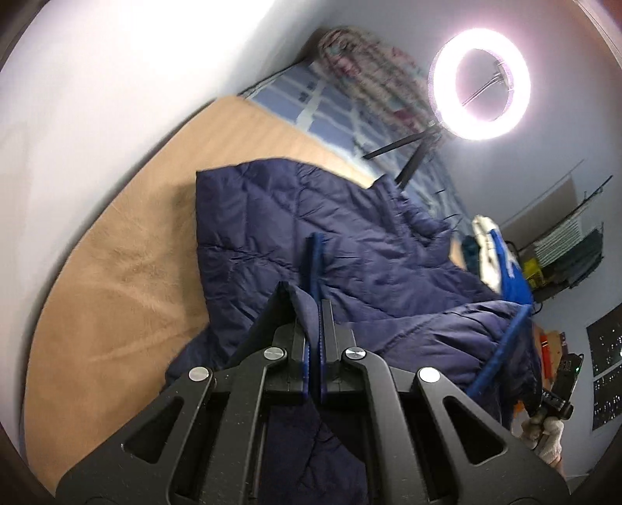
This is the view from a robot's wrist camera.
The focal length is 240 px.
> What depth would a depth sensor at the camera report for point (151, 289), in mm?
About 158 millimetres.
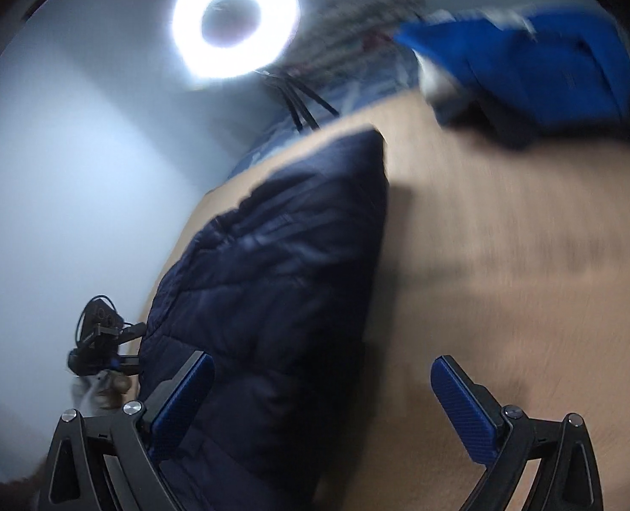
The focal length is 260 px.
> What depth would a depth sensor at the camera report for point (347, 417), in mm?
About 148 millimetres.
